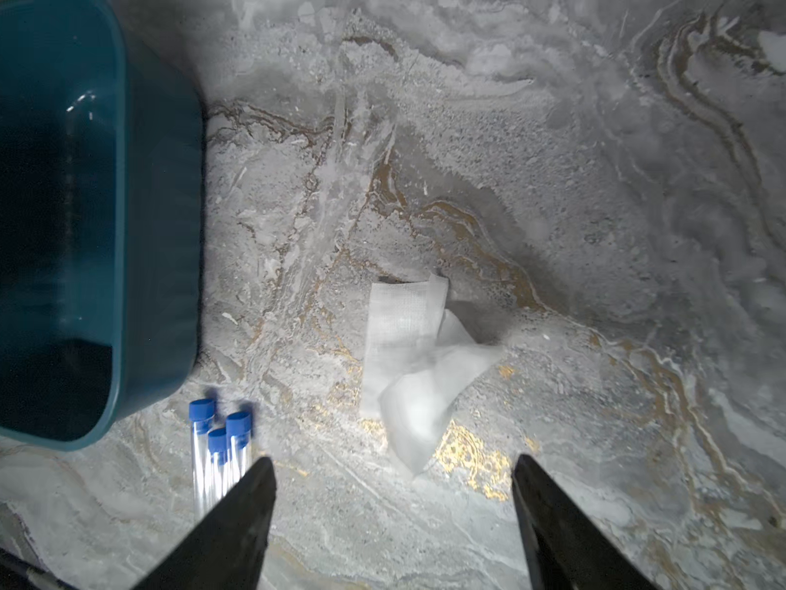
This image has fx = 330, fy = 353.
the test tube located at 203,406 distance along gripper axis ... 10.8 centimetres
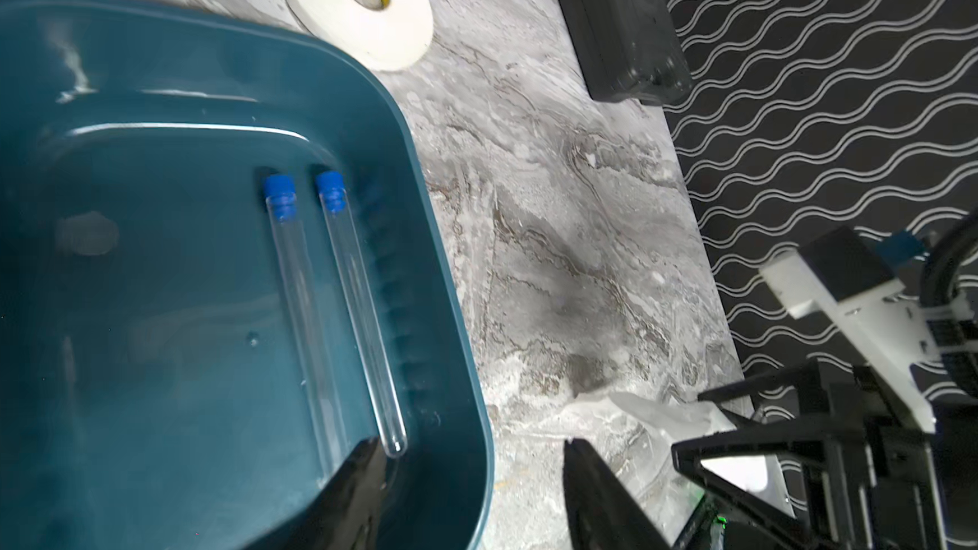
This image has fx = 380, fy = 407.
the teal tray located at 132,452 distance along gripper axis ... 4.0 centimetres
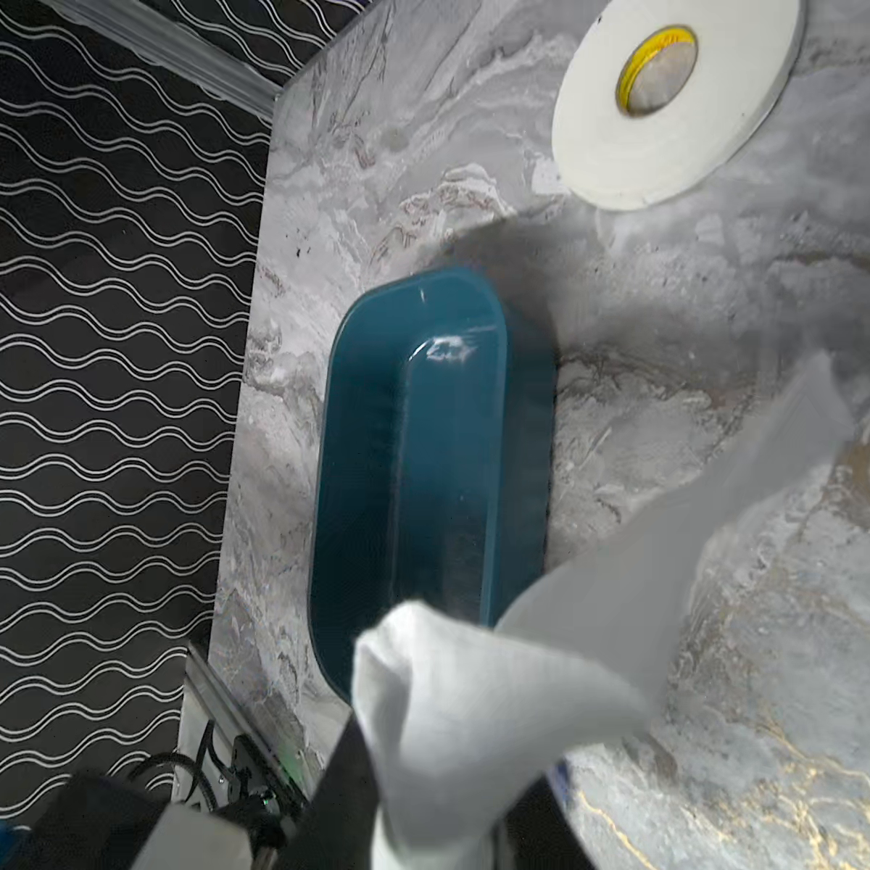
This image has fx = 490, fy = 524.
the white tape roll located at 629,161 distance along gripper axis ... 22.5 centimetres
